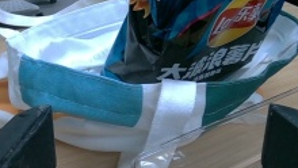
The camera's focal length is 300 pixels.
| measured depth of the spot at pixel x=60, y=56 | 13.8 in. |
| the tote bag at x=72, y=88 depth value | 7.8 in. |
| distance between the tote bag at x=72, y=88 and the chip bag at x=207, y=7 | 4.1 in. |
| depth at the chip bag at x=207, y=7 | 7.9 in. |
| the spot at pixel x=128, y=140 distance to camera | 9.2 in. |
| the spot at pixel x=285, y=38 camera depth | 12.2 in. |
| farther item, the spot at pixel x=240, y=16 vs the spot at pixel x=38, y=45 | The spot at pixel x=38, y=45. |
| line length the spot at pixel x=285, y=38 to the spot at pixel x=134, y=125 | 7.7 in. |
